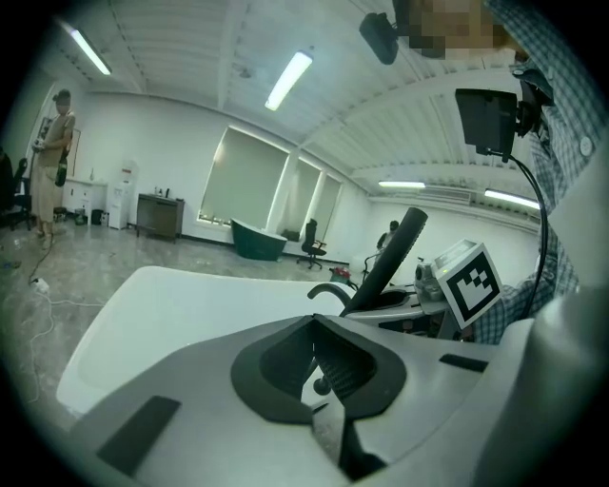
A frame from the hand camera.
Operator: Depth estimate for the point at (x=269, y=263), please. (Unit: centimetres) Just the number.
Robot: 298.1
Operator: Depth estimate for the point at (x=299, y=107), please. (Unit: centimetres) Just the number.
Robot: 204.4
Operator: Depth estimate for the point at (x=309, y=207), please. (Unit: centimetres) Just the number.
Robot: 404.7
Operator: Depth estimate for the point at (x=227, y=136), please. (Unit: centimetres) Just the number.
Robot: 256.1
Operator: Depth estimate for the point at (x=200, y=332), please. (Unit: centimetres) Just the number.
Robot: 62.7
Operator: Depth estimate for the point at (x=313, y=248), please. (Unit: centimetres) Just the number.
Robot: 369.3
